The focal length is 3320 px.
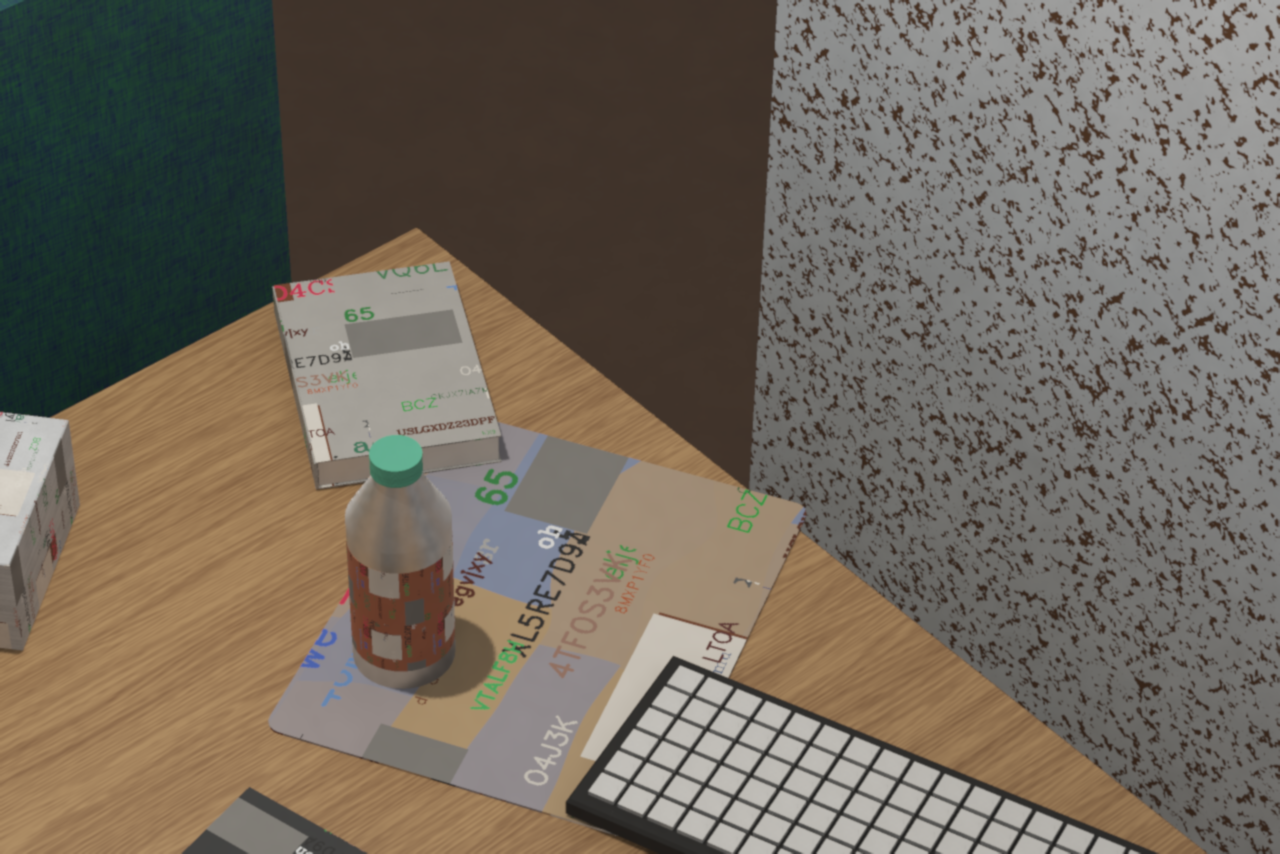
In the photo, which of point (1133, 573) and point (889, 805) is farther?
point (1133, 573)

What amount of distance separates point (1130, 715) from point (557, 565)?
24.92 inches

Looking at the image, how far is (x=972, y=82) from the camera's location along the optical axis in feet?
7.54

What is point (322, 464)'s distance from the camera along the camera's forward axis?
2.07m

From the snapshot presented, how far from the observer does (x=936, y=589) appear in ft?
8.59

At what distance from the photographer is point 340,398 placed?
2.11m

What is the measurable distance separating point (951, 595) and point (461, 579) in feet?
2.24

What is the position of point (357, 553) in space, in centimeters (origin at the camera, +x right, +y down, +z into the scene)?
(-16.1, 7.2, 189.4)

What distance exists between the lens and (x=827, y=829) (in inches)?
73.45

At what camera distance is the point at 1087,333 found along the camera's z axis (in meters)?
2.32

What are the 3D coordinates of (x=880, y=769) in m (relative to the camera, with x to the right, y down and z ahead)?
(0.137, 0.196, 1.896)

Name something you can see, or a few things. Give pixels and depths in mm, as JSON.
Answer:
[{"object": "book", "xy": [384, 370], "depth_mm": 2127}]

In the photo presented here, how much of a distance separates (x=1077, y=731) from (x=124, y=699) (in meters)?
0.88

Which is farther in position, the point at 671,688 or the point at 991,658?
the point at 991,658

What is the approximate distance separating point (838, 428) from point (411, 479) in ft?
2.65

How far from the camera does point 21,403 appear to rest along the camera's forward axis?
2.36 metres

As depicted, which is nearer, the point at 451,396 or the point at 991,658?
the point at 451,396

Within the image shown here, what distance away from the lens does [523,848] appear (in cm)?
187.3
